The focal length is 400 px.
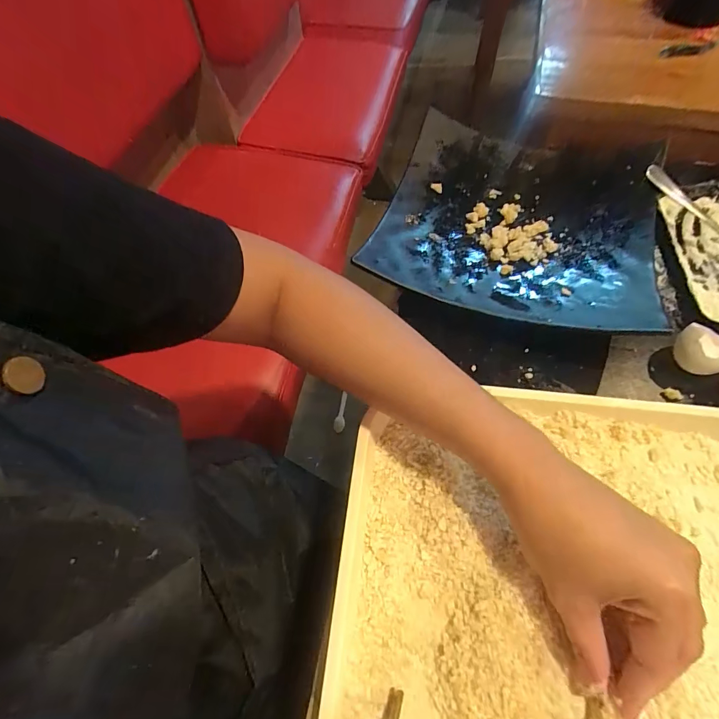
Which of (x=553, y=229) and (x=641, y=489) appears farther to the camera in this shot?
(x=553, y=229)

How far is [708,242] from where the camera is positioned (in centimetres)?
38.8

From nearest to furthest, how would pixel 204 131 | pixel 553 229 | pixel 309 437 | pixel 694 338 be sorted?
pixel 694 338 → pixel 553 229 → pixel 204 131 → pixel 309 437

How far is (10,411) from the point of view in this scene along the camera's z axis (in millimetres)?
154

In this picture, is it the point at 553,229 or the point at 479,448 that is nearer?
the point at 479,448

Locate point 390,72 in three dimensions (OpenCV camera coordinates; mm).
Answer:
(78, -723, 1005)

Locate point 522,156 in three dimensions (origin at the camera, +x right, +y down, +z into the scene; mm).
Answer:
(177, -220, 432)

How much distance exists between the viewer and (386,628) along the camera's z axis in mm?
242

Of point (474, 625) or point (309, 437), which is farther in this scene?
point (309, 437)

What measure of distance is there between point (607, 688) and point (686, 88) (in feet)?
1.703

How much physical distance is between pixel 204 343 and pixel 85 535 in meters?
0.371

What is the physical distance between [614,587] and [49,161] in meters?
0.329

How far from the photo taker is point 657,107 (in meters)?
0.389

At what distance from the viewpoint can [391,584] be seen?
0.253 metres

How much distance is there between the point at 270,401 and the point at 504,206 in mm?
373

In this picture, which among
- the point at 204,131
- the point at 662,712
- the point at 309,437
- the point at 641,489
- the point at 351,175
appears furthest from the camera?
the point at 309,437

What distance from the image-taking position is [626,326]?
0.980 ft

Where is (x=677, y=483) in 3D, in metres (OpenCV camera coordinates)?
(0.222, 0.087, 0.278)

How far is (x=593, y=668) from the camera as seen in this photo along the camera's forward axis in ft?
0.689

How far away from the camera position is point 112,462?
179 mm

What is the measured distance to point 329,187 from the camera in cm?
82.8

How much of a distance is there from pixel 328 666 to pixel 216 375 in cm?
38.4

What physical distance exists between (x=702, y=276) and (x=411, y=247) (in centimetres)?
27.0
